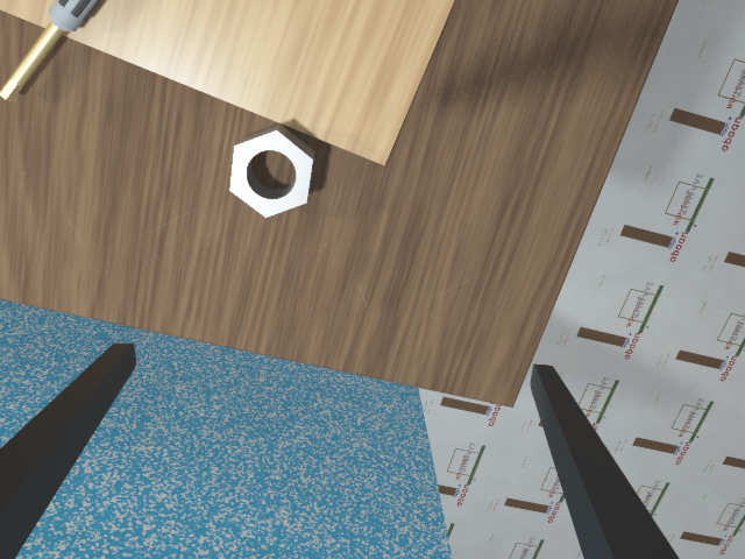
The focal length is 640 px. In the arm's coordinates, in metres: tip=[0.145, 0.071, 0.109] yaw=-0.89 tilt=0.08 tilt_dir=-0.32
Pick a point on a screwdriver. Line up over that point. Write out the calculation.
Screwdriver: pixel (59, 23)
Where the gripper would land: (339, 175)
Gap right in the picture ≈ -0.128 m
Gap up in the picture ≈ 0.070 m
Picture right, in the arm's axes = (cos(yaw), sin(yaw)) = (cos(-0.89), sin(-0.89)) = (0.629, -0.777)
Picture up, in the arm's axes = (-sin(yaw), cos(yaw)) = (0.777, 0.629)
Move = gap right × picture right + gap up × picture up = -0.128 × (0.629, -0.777) + 0.070 × (0.777, 0.629) = (-0.026, 0.143) m
Target = tip + move = (0.145, 0.071) + (-0.026, 0.143) = (0.119, 0.214) m
Length of the move = √((-0.026)² + 0.143²) = 0.145 m
Already lined up (within 0.02 m)? 0.145 ≥ 0.02, so no
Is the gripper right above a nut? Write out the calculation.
Nut: pixel (255, 189)
Where the gripper would land: (339, 175)
Gap right in the picture ≈ -0.042 m
Gap up in the picture ≈ -0.004 m
Picture right, in the arm's axes = (cos(yaw), sin(yaw)) = (cos(-0.89), sin(-0.89)) = (0.629, -0.777)
Picture up, in the arm's axes = (-sin(yaw), cos(yaw)) = (0.777, 0.629)
Move = gap right × picture right + gap up × picture up = -0.042 × (0.629, -0.777) + (-0.004) × (0.777, 0.629) = (-0.030, 0.030) m
Target = tip + move = (0.145, 0.071) + (-0.030, 0.030) = (0.115, 0.101) m
Length of the move = √((-0.030)² + 0.030²) = 0.042 m
Lined up (within 0.02 m)? 0.042 ≥ 0.02, so no
